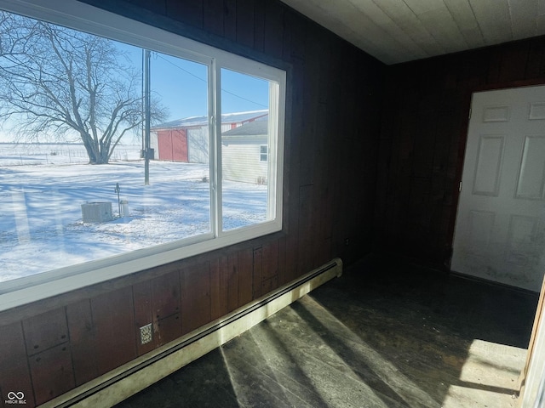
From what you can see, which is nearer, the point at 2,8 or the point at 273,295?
the point at 2,8

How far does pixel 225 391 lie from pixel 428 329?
1.60m

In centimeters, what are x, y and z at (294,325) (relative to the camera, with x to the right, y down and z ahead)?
(17, 97, 224)

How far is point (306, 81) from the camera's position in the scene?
2449 mm

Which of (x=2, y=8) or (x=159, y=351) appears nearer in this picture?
(x=2, y=8)

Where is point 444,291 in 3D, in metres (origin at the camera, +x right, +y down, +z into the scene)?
(1.71, 0.88, 2.82)

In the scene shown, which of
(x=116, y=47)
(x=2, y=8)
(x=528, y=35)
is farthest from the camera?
(x=528, y=35)

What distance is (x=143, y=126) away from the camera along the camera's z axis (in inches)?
61.8

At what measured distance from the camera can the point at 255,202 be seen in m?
2.25

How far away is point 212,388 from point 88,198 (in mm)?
1256

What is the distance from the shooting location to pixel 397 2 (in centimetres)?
204

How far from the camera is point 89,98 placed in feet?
4.43

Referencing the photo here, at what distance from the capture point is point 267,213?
2.37 meters

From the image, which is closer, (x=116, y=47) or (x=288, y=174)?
(x=116, y=47)

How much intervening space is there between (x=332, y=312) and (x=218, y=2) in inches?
95.8

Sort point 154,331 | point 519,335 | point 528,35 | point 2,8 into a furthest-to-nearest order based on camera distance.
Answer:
point 528,35 → point 519,335 → point 154,331 → point 2,8

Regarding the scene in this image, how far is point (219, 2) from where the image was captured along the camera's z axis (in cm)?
173

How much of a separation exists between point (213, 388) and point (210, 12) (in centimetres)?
222

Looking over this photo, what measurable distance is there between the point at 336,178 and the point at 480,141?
5.10ft

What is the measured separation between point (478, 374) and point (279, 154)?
1992 mm

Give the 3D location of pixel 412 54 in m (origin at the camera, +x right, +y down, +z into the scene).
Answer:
(1.55, -1.65, 3.12)

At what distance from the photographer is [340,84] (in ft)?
9.33

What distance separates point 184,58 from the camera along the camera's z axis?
167cm
